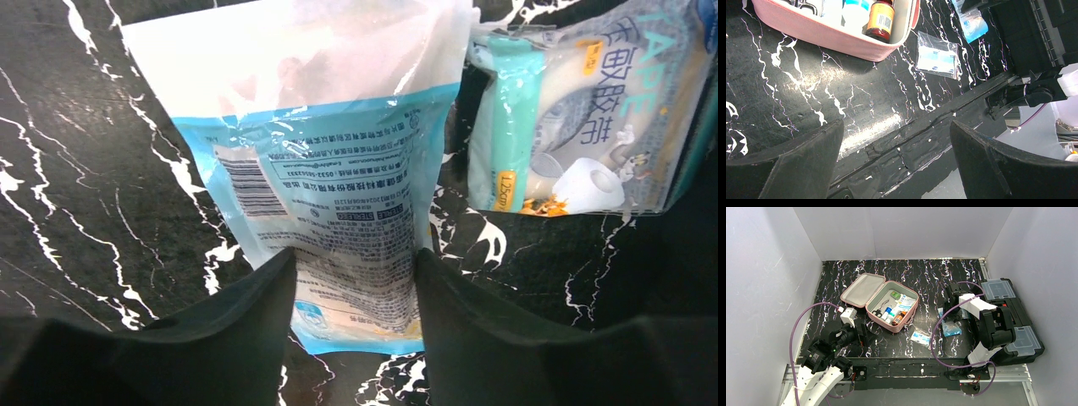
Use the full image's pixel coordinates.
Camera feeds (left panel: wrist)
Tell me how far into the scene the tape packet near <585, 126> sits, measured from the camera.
4.2 in.

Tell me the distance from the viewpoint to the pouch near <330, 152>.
3.9 in or so.

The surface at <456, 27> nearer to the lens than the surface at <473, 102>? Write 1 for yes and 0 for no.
1

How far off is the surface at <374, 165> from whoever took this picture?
Somewhere near 4.0 in.

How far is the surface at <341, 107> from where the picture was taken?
Somewhere near 3.6 in.

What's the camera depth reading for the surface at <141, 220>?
Somewhere near 5.7 in.

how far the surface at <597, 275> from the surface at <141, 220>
Looks like 8.1 in.

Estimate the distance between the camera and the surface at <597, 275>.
Around 6.9 in.

